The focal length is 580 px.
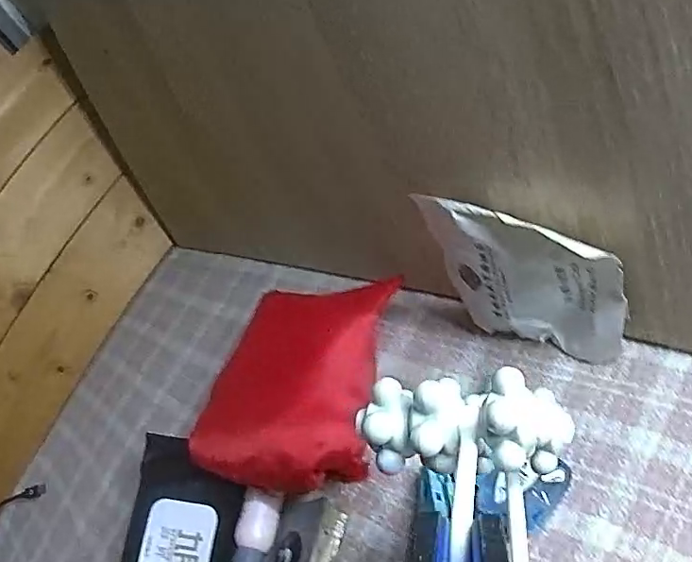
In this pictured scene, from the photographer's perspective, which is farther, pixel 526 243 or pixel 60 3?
pixel 60 3

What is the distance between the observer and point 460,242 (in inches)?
11.06

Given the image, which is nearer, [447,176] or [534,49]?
[534,49]

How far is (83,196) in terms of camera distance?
0.528 m

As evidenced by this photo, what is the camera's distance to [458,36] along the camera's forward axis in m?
0.214

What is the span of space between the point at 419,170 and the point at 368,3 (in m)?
0.089

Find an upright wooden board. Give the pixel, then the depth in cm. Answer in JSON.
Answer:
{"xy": [458, 32], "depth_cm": 21.2}

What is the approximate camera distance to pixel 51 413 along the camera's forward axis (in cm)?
51.2

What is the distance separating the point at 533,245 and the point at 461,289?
6.7 centimetres

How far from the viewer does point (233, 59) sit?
1.089 ft

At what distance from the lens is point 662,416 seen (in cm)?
21.9

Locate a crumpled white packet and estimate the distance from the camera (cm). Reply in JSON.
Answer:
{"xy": [523, 281], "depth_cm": 25.9}

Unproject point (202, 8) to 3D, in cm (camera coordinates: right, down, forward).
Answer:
(-9.2, -16.5, 31.9)

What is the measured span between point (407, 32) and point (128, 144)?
13.61 inches

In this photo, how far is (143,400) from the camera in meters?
0.473

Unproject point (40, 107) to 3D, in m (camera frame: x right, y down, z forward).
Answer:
(-0.302, -0.177, 0.497)

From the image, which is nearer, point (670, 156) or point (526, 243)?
point (670, 156)

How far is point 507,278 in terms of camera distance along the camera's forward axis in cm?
26.6

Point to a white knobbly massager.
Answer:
(465, 418)

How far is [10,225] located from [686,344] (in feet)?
1.798
